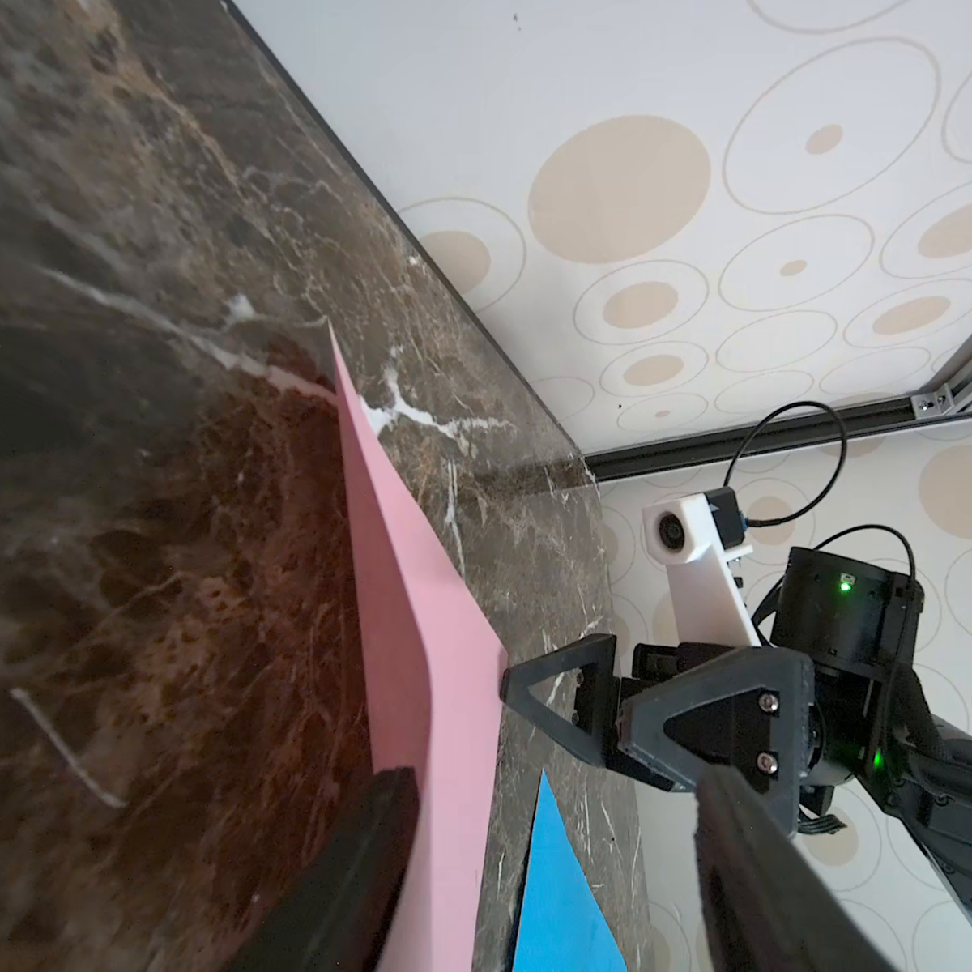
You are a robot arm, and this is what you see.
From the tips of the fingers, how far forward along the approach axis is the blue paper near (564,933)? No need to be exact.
0.11 m or so.
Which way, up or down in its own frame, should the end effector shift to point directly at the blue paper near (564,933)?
You'd move down.
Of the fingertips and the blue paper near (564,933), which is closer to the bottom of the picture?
The blue paper near (564,933) is closer to the bottom edge than the fingertips.
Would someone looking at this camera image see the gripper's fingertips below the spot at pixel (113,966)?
No.
